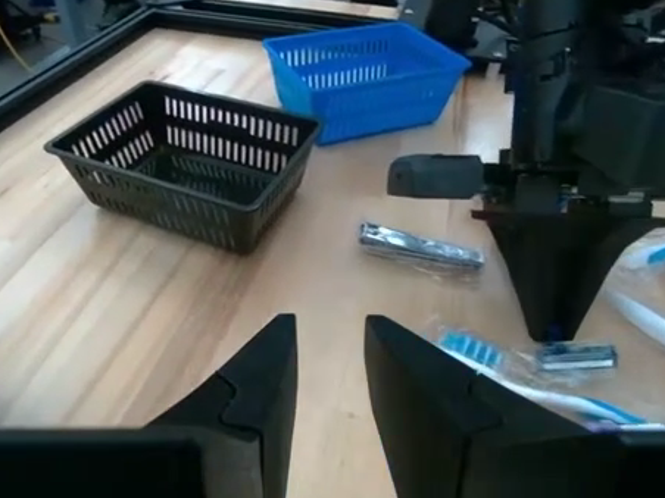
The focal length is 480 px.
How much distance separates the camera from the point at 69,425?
213 mm

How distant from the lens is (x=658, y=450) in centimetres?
3.7

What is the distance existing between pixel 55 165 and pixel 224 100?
148 millimetres

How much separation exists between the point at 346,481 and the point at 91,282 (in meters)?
0.187

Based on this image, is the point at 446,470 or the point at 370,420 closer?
the point at 446,470

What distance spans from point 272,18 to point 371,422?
1.815 feet

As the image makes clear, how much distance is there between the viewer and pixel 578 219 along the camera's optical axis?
24.7 centimetres

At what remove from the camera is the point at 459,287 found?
0.991 ft

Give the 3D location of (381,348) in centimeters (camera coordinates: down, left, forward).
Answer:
(1.8, -0.9, 8.9)

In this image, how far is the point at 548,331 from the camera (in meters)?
0.268

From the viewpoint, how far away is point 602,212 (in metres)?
0.245

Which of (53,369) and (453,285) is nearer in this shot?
(53,369)

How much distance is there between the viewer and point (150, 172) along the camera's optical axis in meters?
0.360

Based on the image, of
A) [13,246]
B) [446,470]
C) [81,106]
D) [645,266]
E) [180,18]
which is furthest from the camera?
[180,18]

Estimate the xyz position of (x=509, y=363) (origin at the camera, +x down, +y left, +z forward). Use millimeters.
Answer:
(62, -94, 262)

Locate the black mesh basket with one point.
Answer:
(183, 156)

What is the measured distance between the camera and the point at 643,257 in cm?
32.7

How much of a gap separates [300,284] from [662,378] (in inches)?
7.93
